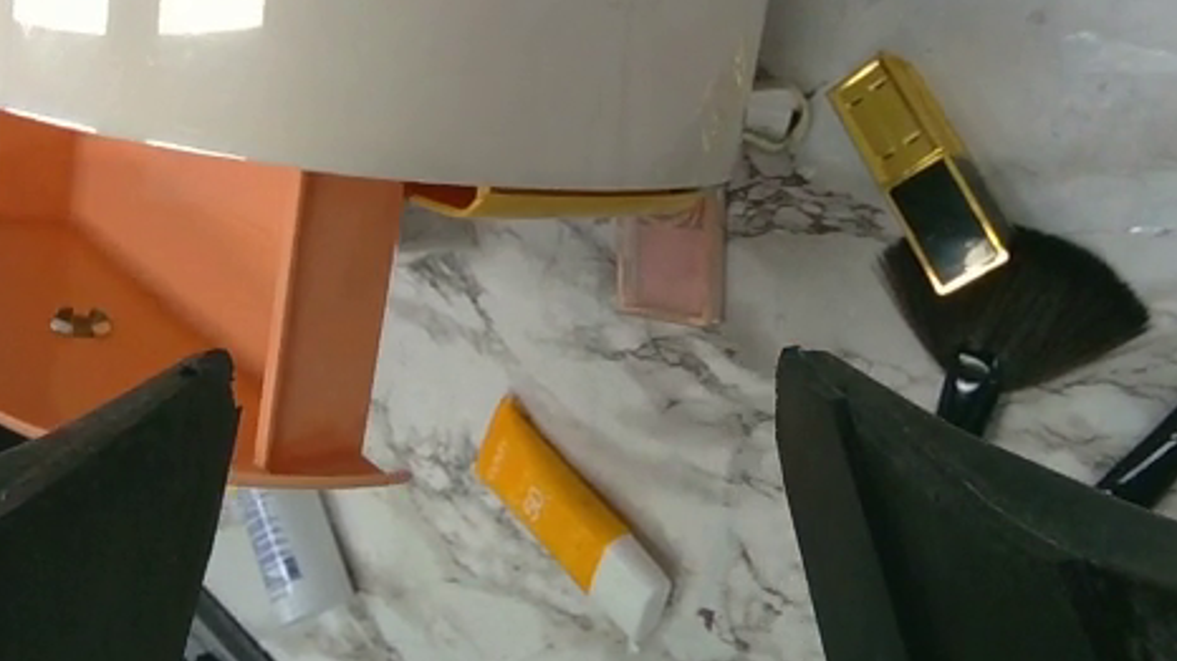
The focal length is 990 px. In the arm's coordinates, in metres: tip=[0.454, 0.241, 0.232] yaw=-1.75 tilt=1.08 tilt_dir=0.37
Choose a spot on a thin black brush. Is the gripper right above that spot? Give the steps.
Thin black brush: at (1054, 311)
Where the gripper would land: (1010, 294)
Offset right in the picture ≈ 0.011 m
Offset up in the picture ≈ -0.005 m
Picture right, in the arm's axes = (cos(yaw), sin(yaw)) = (cos(-1.75), sin(-1.75)) = (-0.178, -0.984)
Picture up, in the arm's axes = (-sin(yaw), cos(yaw)) = (0.984, -0.178)
Move = offset right × picture right + offset up × picture up = 0.011 × (-0.178, -0.984) + (-0.005) × (0.984, -0.178) = (-0.007, -0.010) m
New position = tip + move = (0.454, 0.241) + (-0.007, -0.010) = (0.447, 0.231) m
Distance to move = √((-0.007)² + (-0.010)²) = 0.012 m
Lined up (within 0.02 m)? 0.012 < 0.02, so yes
